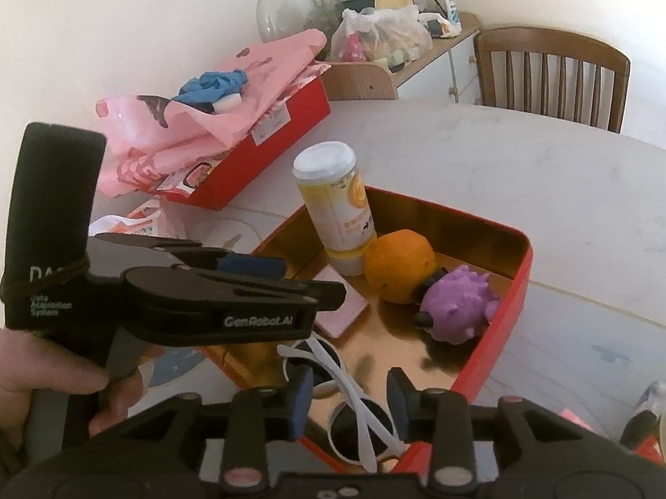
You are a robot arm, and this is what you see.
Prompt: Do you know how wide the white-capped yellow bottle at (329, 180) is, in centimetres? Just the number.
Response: 4.3

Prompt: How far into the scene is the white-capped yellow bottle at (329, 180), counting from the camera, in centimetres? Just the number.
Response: 22.6

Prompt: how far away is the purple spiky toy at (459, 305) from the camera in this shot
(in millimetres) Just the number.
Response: 205

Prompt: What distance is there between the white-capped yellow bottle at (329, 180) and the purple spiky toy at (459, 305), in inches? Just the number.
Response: 4.5

